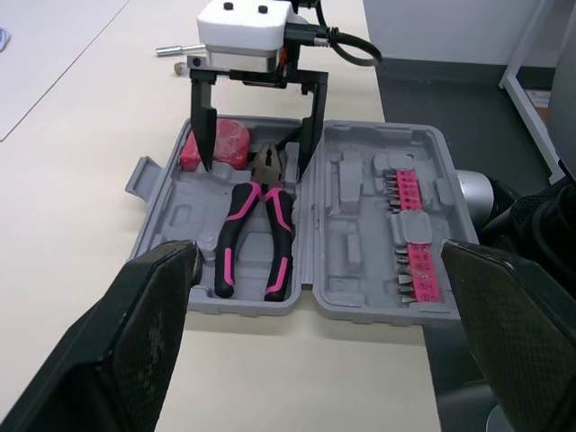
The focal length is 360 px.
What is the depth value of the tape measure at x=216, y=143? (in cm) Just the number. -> 31.8
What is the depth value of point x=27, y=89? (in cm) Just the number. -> 41.2
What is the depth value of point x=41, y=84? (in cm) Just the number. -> 41.9
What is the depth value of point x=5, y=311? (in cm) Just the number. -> 23.9
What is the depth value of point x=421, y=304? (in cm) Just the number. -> 22.8
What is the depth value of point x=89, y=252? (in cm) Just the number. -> 26.8
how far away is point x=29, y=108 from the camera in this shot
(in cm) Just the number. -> 38.7
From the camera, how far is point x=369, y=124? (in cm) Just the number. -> 33.7
